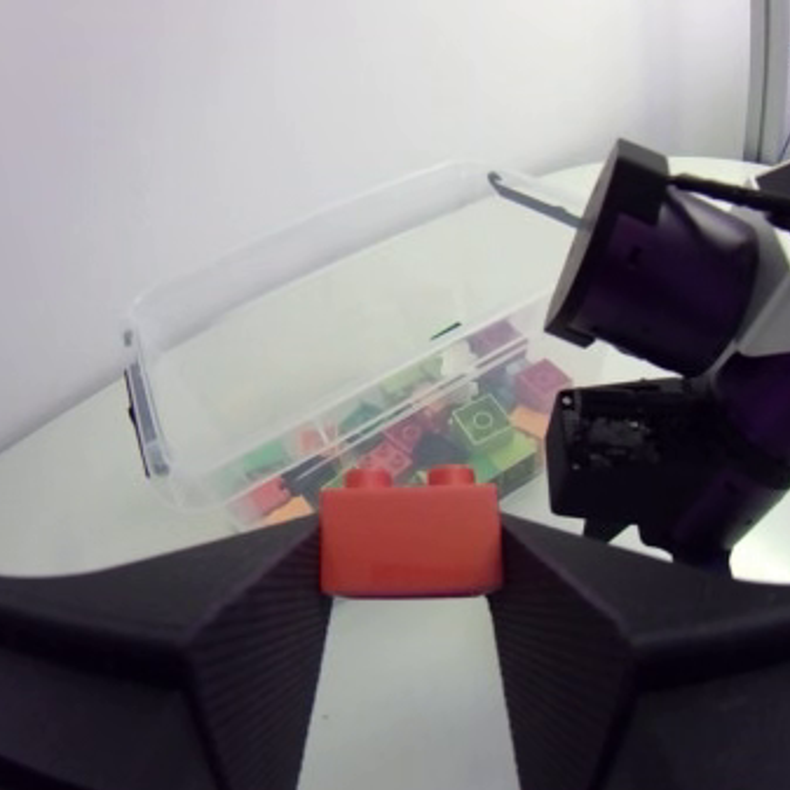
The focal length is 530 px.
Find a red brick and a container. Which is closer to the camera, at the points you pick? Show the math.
Red brick: pixel (411, 537), depth ~ 9.4 cm
Container: pixel (219, 373), depth ~ 35.7 cm
Compare the depths: 9.4 < 35.7
Closer: red brick
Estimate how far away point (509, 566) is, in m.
0.089
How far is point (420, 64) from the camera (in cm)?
59.0
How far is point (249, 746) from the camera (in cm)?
5.1
